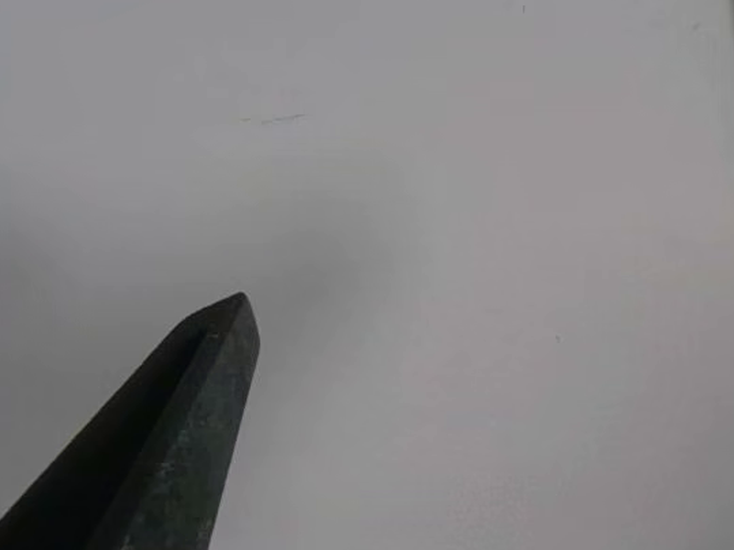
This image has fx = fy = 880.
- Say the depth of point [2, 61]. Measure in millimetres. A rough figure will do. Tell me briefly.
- Looks like 252 millimeters.
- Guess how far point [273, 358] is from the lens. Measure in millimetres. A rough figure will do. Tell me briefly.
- Somewhere near 245 millimeters.
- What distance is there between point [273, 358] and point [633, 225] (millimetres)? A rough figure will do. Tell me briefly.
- roughly 111 millimeters
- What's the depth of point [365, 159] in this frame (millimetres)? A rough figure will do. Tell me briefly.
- Roughly 254 millimeters.
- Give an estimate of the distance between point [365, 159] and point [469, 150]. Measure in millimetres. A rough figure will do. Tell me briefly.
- Close to 30 millimeters.
